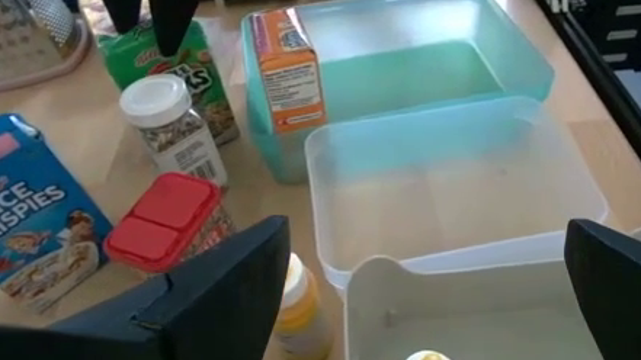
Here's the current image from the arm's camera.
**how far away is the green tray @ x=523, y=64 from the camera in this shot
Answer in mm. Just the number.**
406

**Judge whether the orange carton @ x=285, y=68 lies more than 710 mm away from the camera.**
no

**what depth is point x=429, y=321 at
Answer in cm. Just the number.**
31.7

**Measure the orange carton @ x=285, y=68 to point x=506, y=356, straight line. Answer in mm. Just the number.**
242

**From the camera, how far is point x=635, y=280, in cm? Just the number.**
7.5

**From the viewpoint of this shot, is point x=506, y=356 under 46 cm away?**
yes

